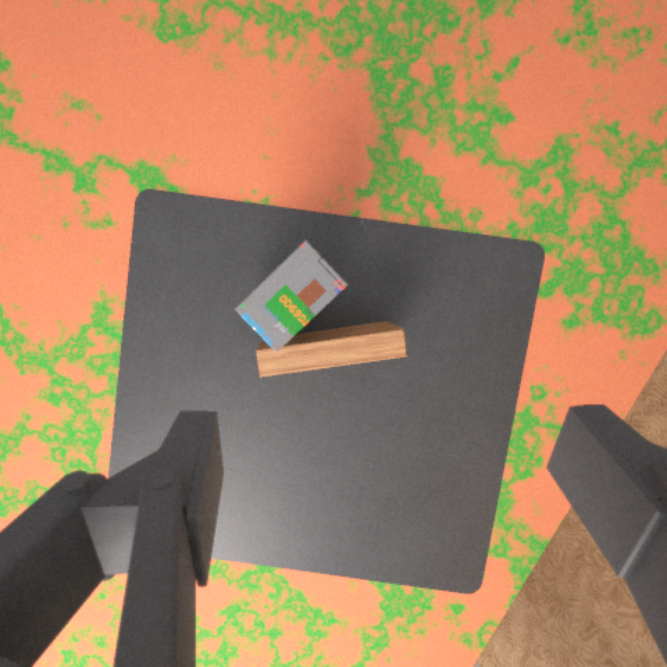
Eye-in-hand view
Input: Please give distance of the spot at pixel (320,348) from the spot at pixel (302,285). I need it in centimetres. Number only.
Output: 8.0
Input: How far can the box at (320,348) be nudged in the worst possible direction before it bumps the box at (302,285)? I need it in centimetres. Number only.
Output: 0.4
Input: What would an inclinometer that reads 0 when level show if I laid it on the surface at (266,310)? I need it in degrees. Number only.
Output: 0
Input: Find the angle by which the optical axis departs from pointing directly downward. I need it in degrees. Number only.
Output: 7
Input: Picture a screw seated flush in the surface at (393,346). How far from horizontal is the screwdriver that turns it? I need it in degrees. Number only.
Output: 90
